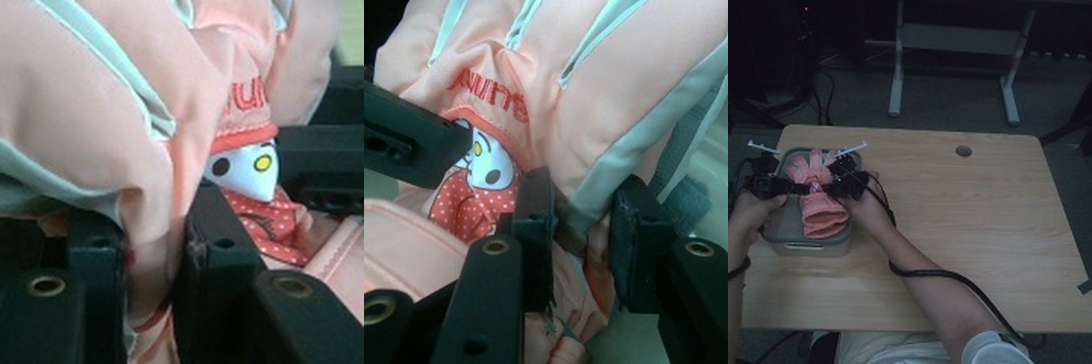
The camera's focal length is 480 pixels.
depth of the soft pink cloth glove @ (71, 77): 72 mm
the point at (20, 358) depth value: 54 mm
measured distance the soft pink cloth glove @ (71, 77) to the point at (62, 222): 32 mm
d_depth(the point at (286, 29), the point at (95, 64)): 21 mm
viewer distance to the point at (182, 62): 81 mm
